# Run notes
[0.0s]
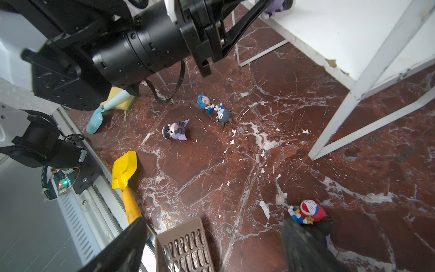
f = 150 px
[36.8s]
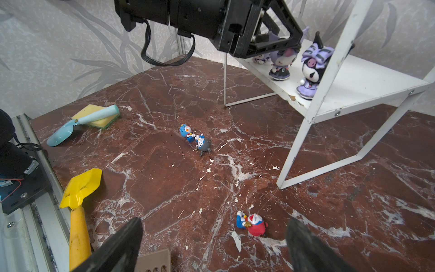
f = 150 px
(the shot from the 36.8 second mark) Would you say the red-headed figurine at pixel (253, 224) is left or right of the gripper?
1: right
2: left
1: right
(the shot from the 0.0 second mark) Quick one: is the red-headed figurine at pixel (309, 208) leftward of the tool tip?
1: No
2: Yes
1: No
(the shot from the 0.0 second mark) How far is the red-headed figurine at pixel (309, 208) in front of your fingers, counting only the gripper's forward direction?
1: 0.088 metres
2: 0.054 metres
1: 0.088 metres
